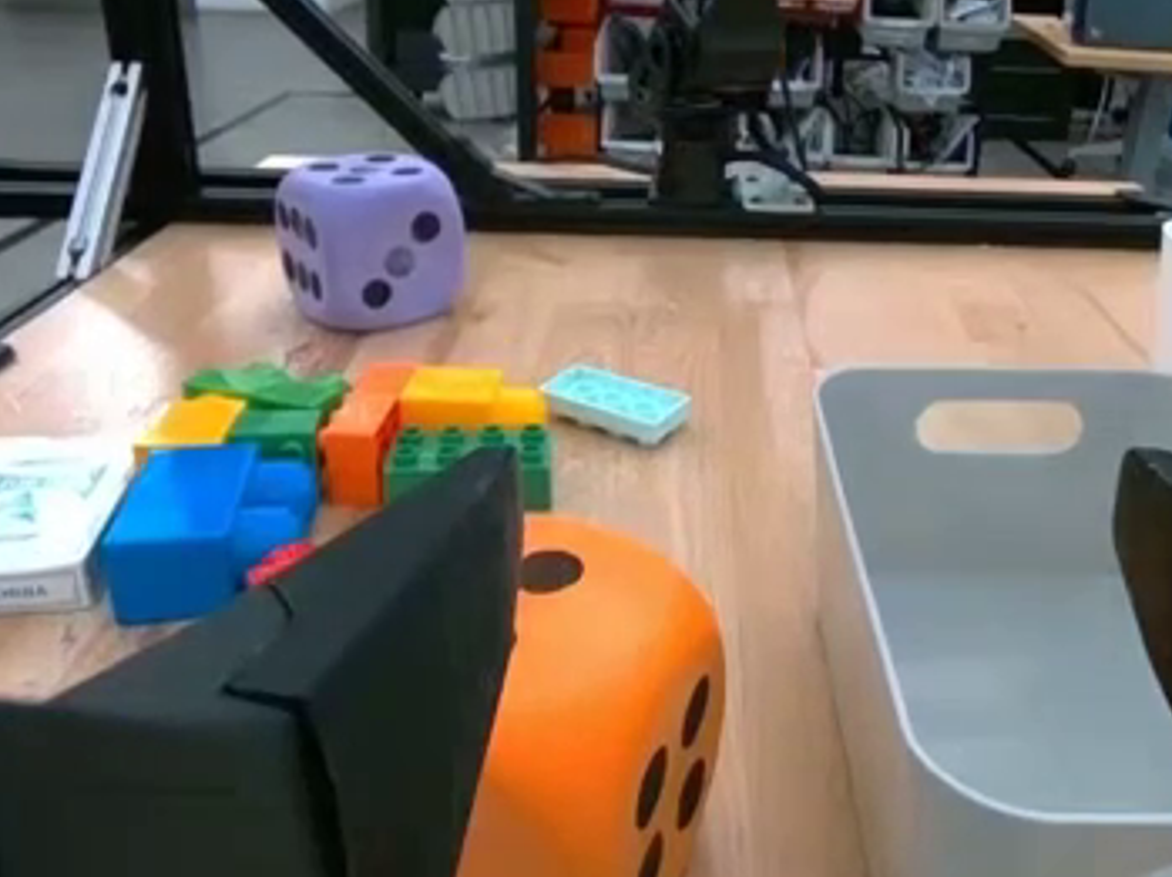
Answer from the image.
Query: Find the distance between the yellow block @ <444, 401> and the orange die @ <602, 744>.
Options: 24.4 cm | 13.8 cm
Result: 24.4 cm
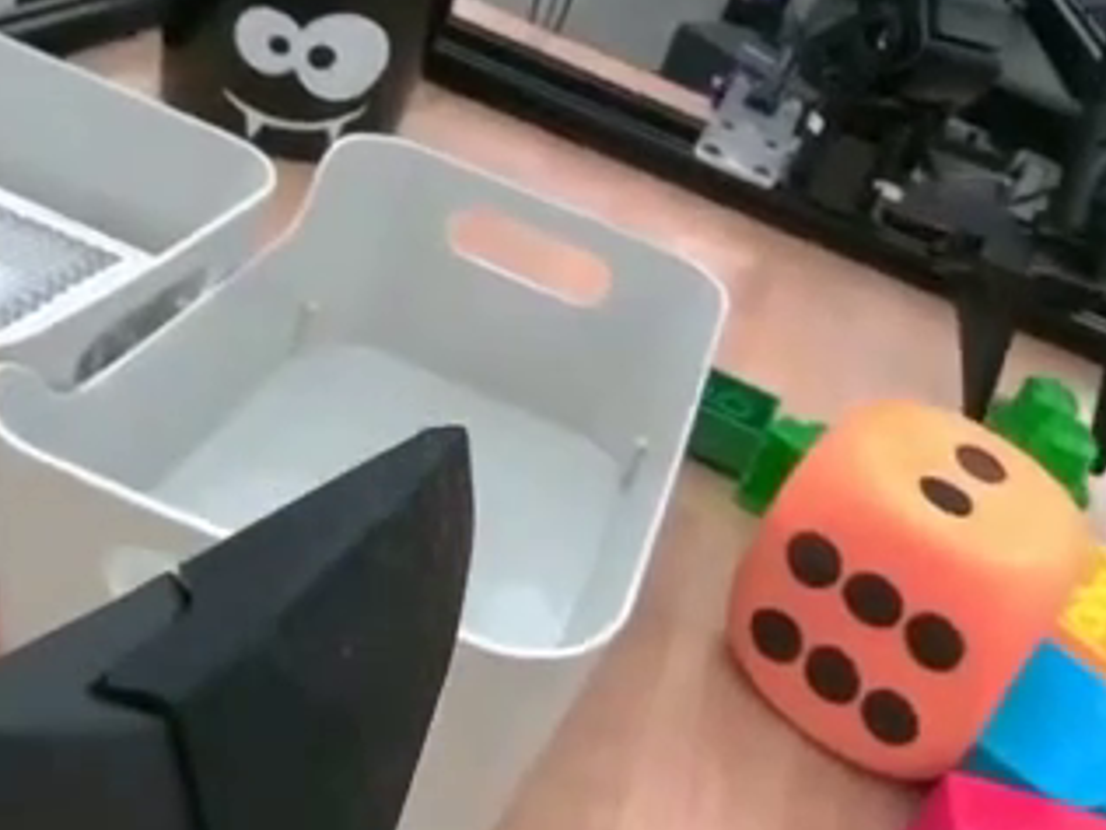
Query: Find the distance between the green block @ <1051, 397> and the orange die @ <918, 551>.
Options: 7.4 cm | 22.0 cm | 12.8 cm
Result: 22.0 cm
